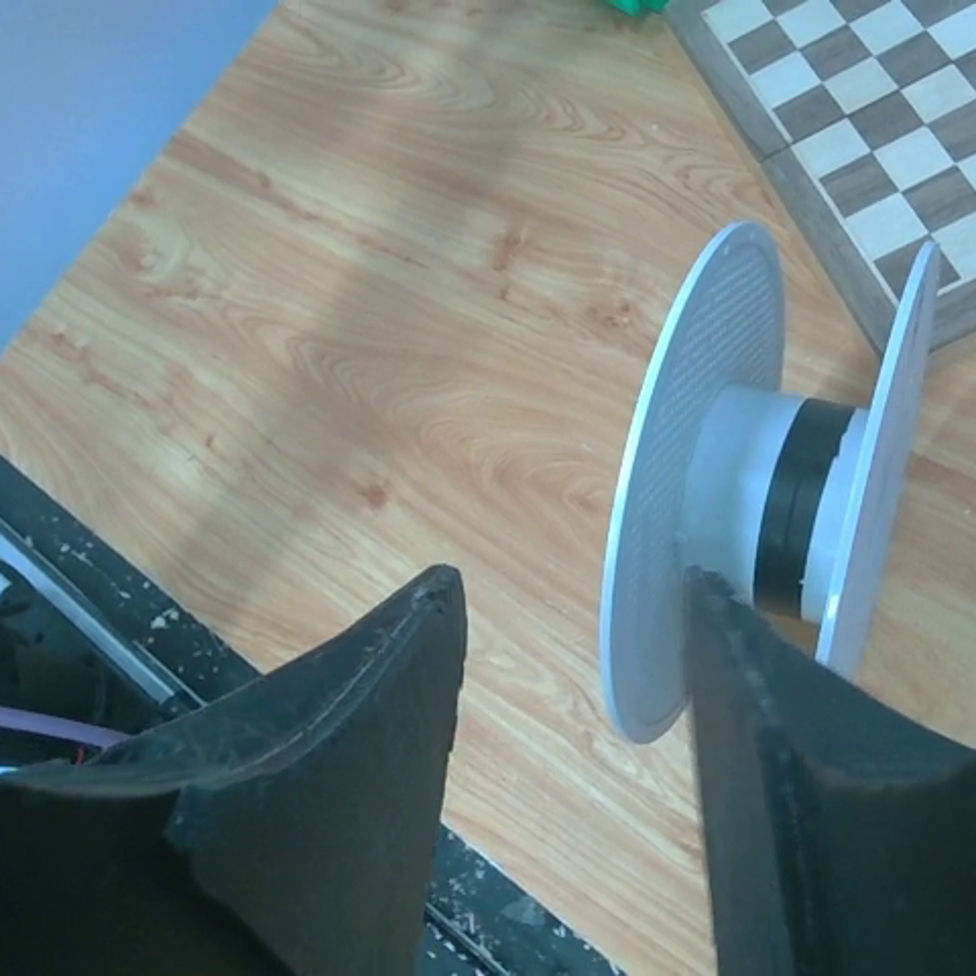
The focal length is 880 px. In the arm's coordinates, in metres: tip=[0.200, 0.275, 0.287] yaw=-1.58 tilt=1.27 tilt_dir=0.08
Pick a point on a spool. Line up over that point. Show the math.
Spool: pixel (696, 468)
Going straight down, the gripper lands at: (760, 743)
Gap right in the picture ~ -0.001 m
Gap up in the picture ~ 0.077 m
Picture right, in the arm's axes = (cos(yaw), sin(yaw)) = (cos(-1.58), sin(-1.58)) = (-0.009, -1.000)
Picture up, in the arm's axes = (-sin(yaw), cos(yaw)) = (1.000, -0.009)
Move = gap right * picture right + gap up * picture up = -0.001 * (-0.009, -1.000) + 0.077 * (1.000, -0.009) = (0.077, 0.000) m
Goal = tip + move = (0.200, 0.275) + (0.077, 0.000) = (0.277, 0.275) m
Distance to move = sqrt(0.077**2 + 0.000**2) = 0.077 m
Lined up already (within 0.02 m)? 0.077 >= 0.02, so no
